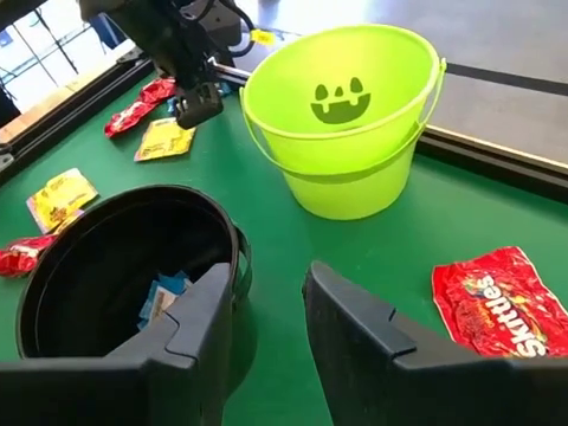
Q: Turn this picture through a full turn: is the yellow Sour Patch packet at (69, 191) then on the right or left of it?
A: Left
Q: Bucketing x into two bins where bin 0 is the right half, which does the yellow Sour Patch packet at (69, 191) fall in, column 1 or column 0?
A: Column 1
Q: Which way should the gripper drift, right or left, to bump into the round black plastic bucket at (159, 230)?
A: Left
